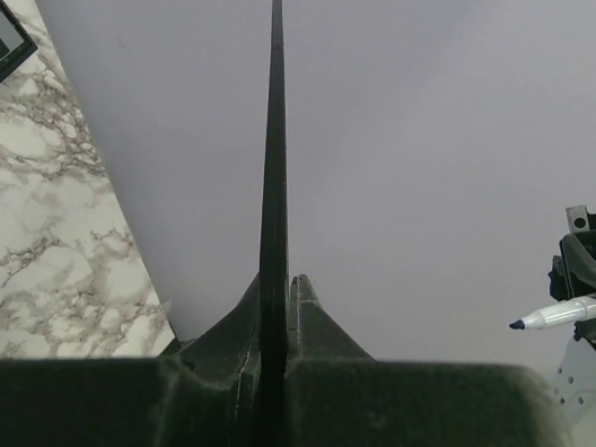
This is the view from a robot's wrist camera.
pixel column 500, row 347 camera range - 687 millimetres.
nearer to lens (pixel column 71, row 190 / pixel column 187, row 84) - Pixel column 71, row 190.
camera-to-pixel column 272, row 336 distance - 91 millimetres.
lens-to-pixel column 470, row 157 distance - 630 millimetres.
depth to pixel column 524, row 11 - 584 millimetres.
